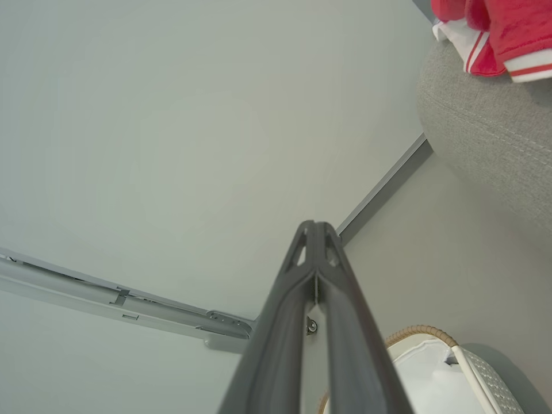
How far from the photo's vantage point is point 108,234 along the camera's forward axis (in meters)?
0.728

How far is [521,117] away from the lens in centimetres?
18.1

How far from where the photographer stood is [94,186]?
653 mm

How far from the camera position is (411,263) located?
60.2cm

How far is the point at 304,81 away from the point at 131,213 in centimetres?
50.1

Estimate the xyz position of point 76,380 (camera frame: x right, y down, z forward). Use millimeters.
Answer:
(-399, 347, 585)

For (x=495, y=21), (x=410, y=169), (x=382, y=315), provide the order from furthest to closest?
(x=410, y=169)
(x=382, y=315)
(x=495, y=21)

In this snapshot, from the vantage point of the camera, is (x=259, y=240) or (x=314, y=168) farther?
(x=259, y=240)

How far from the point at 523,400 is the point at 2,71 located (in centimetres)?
97.9

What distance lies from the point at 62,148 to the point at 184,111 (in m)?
0.257

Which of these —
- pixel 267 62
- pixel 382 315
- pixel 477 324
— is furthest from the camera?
pixel 382 315

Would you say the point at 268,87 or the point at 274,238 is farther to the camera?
the point at 274,238

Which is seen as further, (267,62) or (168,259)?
(168,259)

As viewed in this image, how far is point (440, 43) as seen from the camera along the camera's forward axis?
292 mm

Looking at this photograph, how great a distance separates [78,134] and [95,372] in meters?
0.492

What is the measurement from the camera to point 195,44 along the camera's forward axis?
52.1cm

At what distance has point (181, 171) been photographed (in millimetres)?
656

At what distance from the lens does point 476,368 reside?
302 mm

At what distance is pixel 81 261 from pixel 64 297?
0.332 feet

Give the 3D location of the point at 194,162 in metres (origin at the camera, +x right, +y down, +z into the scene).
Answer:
(-0.179, -0.099, 0.647)

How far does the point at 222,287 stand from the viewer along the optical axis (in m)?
0.868

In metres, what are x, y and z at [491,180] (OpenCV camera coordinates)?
(0.193, -0.023, 0.231)

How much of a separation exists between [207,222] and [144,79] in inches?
13.60
